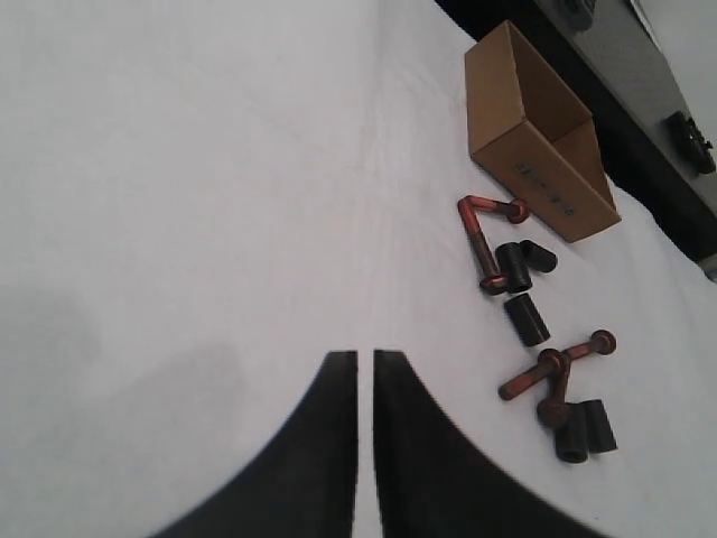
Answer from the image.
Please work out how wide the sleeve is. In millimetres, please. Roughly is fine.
19 mm
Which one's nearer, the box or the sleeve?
the sleeve
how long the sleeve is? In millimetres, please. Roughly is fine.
35 mm
